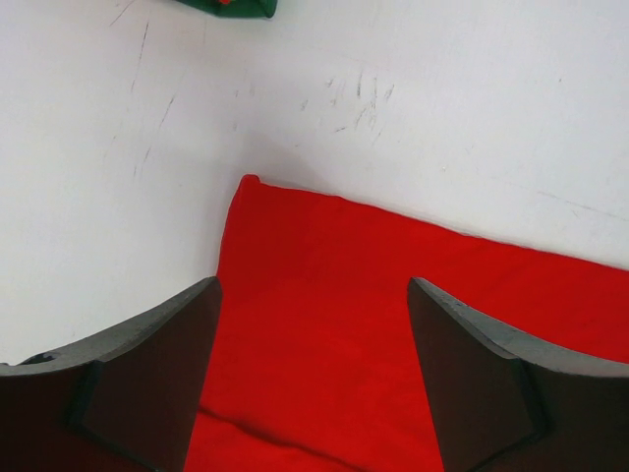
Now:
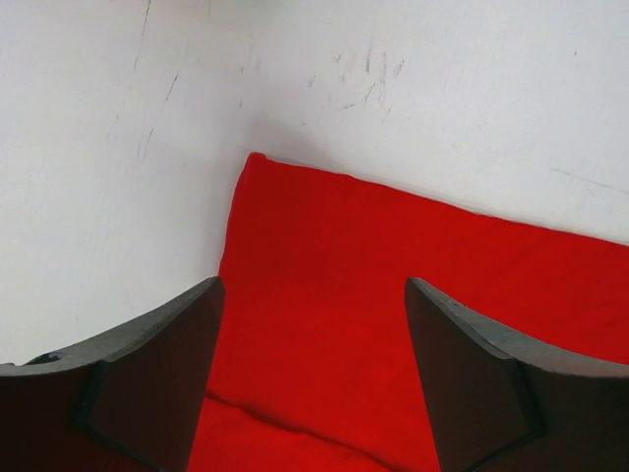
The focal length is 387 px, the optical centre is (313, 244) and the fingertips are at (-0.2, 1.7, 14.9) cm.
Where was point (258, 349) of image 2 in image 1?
[250, 362]
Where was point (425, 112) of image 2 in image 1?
[414, 136]
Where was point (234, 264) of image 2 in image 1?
[228, 275]
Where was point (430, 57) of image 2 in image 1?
[420, 82]
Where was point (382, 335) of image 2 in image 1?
[372, 350]
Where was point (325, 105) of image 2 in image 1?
[318, 128]
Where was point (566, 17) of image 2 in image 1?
[551, 45]
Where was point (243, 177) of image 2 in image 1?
[237, 197]
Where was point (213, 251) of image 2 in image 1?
[208, 259]
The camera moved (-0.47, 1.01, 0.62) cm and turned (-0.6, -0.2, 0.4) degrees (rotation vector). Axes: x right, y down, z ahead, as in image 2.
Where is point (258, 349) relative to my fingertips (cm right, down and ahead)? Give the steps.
Match in image 1: (250, 362)
Lens distortion: small
Without the rotation = (250, 362) rotated by (0.6, 0.2, -0.4) degrees = (252, 358)
Shift in y = 358 - 349 = 9 px, too small to triangulate
Estimated depth ≈ 26.6 cm
Right of the camera = (x - centre x) × depth / focal length = (258 - 313) × 26.6 / 387 = -3.8 cm
Down from the camera = (y - centre y) × depth / focal length = (349 - 244) × 26.6 / 387 = 7.2 cm
From the fingertips = (right, down, depth) - fingertips = (-3.8, 7.2, 26.6) - (-0.2, 1.7, 14.9) = (-3.6, 5.5, 11.7) cm
Would the fingertips close on that exact spot? no
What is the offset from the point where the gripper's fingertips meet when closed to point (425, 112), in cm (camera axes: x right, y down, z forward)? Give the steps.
Match in image 1: (414, 136)
Lens distortion: small
Without the rotation = (414, 136) rotated by (0.6, 0.2, -0.4) degrees = (415, 131)
Shift in y = 131 - 112 = 19 px
Pixels from centre = 131 - 244 = -113 px
Depth = (focal length × move down - pixels from centre × move ahead) / shift = (387 × 1.01 - (-113) × 0.62) / 19 = (390.87 - (-70.06)) / 19 = 460.93 / 19 = 24.3 cm
Right of the camera = (x - centre x) × depth / focal length = (425 - 313) × 24.3 / 387 = 7.0 cm
Down from the camera = (y - centre y) × depth / focal length = (112 - 244) × 24.3 / 387 = -8.3 cm
From the fingertips = (right, down, depth) - fingertips = (7.0, -8.3, 24.3) - (-0.2, 1.7, 14.9) = (7.2, -10.0, 9.4) cm
Would the fingertips close on that exact spot? no
